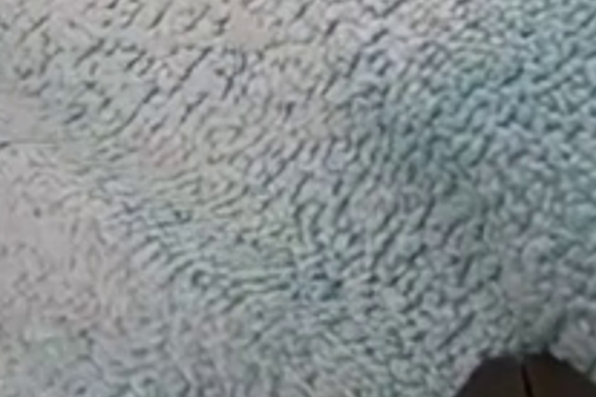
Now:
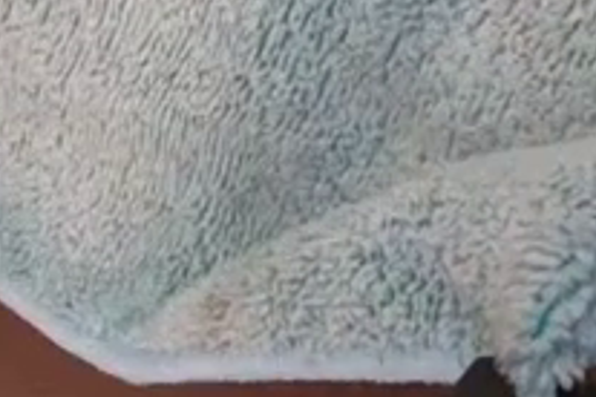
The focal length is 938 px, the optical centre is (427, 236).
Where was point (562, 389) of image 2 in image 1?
on the gripper
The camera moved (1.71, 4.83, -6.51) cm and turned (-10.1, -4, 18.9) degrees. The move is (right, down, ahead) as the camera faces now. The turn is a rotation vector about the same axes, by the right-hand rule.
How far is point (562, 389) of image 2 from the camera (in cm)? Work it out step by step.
In image 1: it moves with the camera, so can't triangulate
Depth by eye: about 9.4 cm
